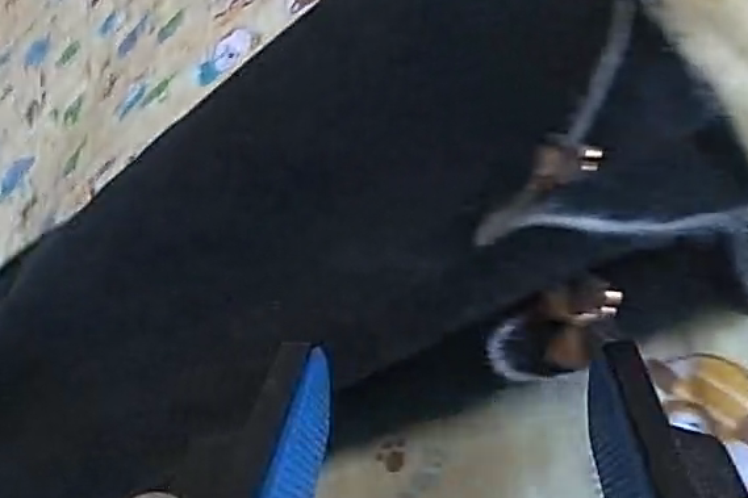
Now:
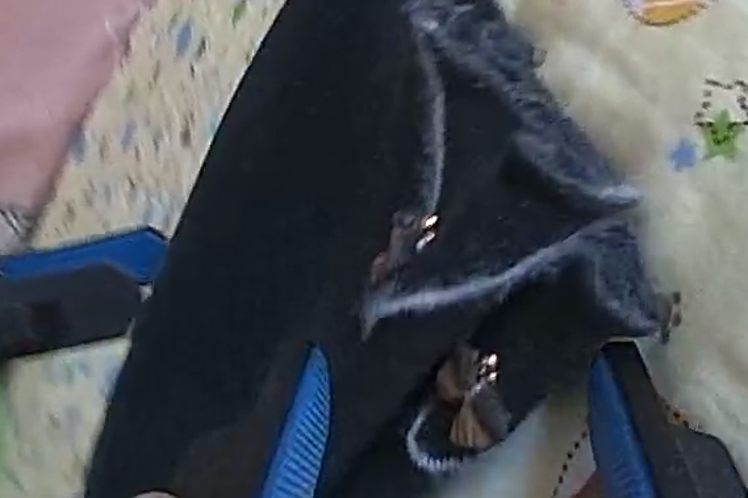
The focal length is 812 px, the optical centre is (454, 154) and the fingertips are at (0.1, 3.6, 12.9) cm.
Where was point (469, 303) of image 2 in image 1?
[628, 239]
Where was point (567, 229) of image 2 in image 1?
[732, 205]
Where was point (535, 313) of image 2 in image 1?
[670, 266]
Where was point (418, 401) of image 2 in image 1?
[510, 315]
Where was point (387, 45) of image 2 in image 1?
out of view
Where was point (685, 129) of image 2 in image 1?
out of view
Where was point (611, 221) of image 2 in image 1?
out of view
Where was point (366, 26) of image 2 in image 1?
out of view
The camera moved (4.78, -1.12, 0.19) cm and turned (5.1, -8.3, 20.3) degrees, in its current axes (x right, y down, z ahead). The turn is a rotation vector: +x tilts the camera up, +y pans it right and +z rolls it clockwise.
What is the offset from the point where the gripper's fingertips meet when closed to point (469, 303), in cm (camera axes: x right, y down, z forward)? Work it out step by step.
Same point in image 1: (628, 239)
Lens distortion: small
Corrected for the turn = (628, 239) rotated by (-5.1, 8.3, -20.3) degrees = (789, 226)
Parallax in x = 789 - 469 = 320 px
Pixels from centre = 789 - 454 = 335 px
Depth = (focal length * move right - pixels from centre * move ahead) / parallax = (812 * 4.78 - 335 * 0.19) / 320 = (3881.36 - 63.65) / 320 = 3817.71 / 320 = 11.9 cm
Right of the camera = (x - centre x) * depth / focal length = (469 - 454) * 11.9 / 812 = 0.2 cm
Down from the camera = (y - centre y) * depth / focal length = (303 - 154) * 11.9 / 812 = 2.2 cm
From the fingertips = (right, down, depth) - fingertips = (0.2, 2.2, 11.9) - (0.1, 3.6, 12.9) = (0.1, -1.4, -1.0) cm
Between the fingers? maybe
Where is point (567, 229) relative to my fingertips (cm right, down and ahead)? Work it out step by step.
Same point in image 1: (732, 205)
Lens distortion: small
Corrected for the turn = (732, 205) rotated by (-5.1, 8.3, -20.3) degrees = (884, 154)
Parallax in x = 884 - 567 = 317 px
Pixels from centre = 884 - 454 = 430 px
Depth = (focal length * move right - pixels from centre * move ahead) / parallax = (812 * 4.78 - 430 * 0.19) / 317 = (3881.36 - 81.7) / 317 = 3799.66 / 317 = 12.0 cm
Right of the camera = (x - centre x) * depth / focal length = (567 - 454) * 12.0 / 812 = 1.7 cm
Down from the camera = (y - centre y) * depth / focal length = (229 - 154) * 12.0 / 812 = 1.1 cm
From the fingertips = (right, down, depth) - fingertips = (1.7, 1.1, 12.0) - (0.1, 3.6, 12.9) = (1.6, -2.5, -0.9) cm
Between the fingers? no
